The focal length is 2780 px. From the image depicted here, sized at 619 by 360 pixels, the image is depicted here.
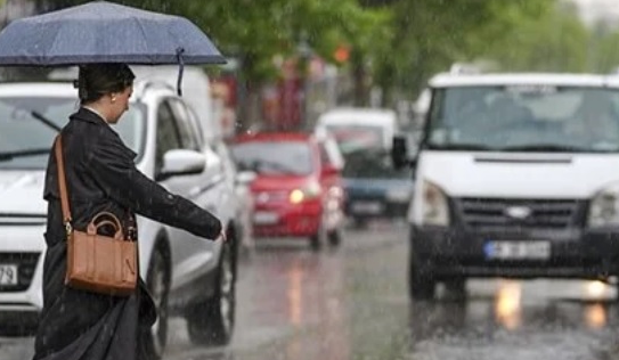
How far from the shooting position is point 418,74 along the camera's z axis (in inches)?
3121

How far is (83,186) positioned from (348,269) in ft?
68.9

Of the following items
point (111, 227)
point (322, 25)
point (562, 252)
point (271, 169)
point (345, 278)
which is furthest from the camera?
point (322, 25)

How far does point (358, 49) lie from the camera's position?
181 feet

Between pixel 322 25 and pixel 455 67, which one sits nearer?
pixel 455 67

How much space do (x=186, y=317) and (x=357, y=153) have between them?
29.5 meters

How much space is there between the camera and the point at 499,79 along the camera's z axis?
2295cm

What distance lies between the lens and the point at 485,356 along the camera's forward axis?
679 inches

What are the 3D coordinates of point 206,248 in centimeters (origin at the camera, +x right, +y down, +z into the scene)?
(-65, 44, 1766)

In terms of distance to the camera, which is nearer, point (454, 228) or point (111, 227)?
point (111, 227)

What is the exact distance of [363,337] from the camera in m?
18.9

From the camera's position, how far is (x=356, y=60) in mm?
66656

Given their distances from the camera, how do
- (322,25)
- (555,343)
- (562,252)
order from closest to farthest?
1. (555,343)
2. (562,252)
3. (322,25)

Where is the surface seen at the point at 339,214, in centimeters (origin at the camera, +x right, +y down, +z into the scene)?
(41, 48, 3844)

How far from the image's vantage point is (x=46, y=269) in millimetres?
9664

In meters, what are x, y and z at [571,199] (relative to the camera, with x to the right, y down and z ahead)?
(2.07, 0.16, 21.96)

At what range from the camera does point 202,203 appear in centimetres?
1760

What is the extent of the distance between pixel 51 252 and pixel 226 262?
8.61 m

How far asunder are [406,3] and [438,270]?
42.8 m

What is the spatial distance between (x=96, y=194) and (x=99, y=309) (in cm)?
40

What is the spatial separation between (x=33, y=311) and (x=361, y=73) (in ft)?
198

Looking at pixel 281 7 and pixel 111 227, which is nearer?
pixel 111 227

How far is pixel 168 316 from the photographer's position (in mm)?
16810
